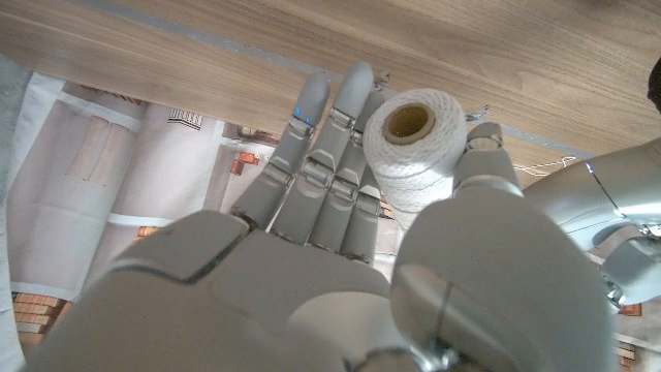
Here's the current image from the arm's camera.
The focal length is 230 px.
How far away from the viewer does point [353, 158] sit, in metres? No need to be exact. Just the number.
0.12
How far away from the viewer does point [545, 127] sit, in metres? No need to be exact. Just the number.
0.37
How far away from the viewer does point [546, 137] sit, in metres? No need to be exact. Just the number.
0.39
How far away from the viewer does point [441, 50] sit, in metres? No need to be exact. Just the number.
0.26
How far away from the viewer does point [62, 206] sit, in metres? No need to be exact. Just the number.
0.47
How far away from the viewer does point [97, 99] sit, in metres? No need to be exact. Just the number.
0.50
